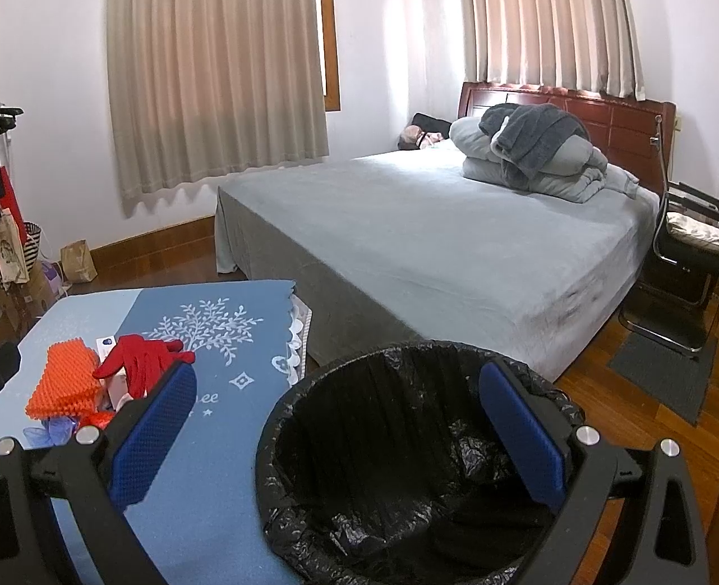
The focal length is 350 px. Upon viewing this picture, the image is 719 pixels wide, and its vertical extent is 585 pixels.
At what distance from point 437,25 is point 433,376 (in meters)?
3.198

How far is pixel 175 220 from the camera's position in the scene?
2083 mm

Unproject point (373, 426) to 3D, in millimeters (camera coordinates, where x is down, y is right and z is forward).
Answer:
(176, 20, 427)

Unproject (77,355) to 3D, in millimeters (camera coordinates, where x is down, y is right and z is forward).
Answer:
(92, -372, 337)

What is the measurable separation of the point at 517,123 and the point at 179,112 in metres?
1.920

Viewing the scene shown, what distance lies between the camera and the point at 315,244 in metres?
0.961

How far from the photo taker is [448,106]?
2654mm

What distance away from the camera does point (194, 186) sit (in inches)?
80.62

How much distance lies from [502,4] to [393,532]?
295.6 centimetres

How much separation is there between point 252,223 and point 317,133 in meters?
1.309

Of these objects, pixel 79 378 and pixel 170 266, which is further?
pixel 170 266

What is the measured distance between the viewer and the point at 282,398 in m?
0.370

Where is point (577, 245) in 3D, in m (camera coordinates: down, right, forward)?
(-0.123, 0.632, 0.843)

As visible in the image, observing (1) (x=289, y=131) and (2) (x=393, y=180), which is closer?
(2) (x=393, y=180)

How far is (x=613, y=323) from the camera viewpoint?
1.220 m

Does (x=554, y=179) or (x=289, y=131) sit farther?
(x=289, y=131)

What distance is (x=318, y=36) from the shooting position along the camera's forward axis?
198.3 centimetres

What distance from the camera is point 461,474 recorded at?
404 mm

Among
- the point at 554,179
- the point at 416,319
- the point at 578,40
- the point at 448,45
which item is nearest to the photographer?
the point at 416,319

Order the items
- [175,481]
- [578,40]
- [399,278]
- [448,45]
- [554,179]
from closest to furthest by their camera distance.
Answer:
[175,481], [399,278], [554,179], [578,40], [448,45]

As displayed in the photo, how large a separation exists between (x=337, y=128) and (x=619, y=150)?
2.090 meters

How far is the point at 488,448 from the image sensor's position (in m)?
0.406

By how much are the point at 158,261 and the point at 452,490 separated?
2215 mm
